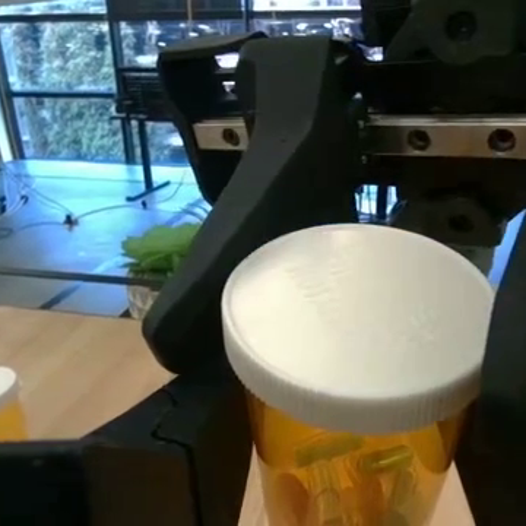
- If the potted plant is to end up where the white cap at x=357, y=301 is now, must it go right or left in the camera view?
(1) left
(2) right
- (2)
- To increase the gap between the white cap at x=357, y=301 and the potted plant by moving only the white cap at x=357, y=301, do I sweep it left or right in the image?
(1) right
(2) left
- (1)
